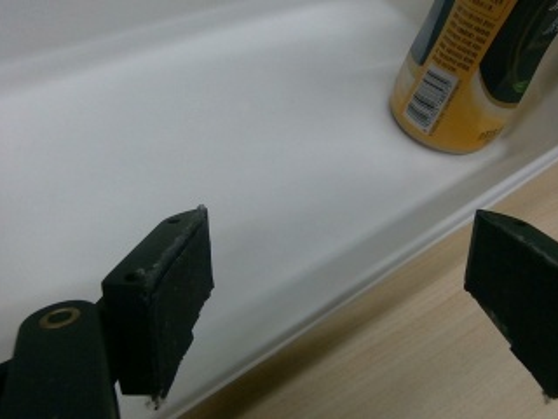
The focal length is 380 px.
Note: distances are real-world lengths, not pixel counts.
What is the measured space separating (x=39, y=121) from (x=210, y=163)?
0.089m

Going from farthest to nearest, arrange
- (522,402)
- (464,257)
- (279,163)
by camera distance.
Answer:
(279,163), (464,257), (522,402)

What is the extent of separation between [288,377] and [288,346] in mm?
11

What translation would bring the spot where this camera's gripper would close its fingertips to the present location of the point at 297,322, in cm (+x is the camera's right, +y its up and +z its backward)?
(-1.2, -2.9, -1.2)

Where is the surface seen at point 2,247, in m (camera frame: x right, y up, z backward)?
(-0.111, -0.015, -0.161)

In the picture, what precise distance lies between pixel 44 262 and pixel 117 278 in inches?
4.29

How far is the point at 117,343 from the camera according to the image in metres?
0.071

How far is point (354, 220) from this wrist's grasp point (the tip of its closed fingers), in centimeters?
6.1

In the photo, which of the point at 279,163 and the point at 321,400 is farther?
the point at 279,163

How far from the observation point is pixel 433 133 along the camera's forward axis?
0.186 metres

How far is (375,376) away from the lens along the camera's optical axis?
137 millimetres

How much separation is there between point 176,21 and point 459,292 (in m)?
0.222

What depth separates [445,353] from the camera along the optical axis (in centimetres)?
14.2

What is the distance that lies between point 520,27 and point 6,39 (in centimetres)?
24.4

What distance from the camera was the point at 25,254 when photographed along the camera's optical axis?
15.9 cm

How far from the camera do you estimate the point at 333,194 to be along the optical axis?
178mm

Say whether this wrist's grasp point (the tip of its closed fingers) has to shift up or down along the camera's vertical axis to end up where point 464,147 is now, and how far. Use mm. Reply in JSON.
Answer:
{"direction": "up", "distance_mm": 39}

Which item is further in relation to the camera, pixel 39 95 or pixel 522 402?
pixel 39 95

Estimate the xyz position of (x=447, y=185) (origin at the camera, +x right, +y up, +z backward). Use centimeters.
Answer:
(8.4, 1.2, -18.2)

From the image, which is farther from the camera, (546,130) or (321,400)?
(546,130)

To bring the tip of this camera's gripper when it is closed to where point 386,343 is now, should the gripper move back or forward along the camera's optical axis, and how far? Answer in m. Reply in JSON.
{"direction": "forward", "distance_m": 0.031}

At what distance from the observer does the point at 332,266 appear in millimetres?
159

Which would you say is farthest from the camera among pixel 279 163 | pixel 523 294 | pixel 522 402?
pixel 279 163

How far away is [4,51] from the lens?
20.7 cm

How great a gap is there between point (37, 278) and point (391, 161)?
0.536ft

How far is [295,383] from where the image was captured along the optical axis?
136 mm

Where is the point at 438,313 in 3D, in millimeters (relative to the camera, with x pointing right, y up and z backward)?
(65, -42, -150)
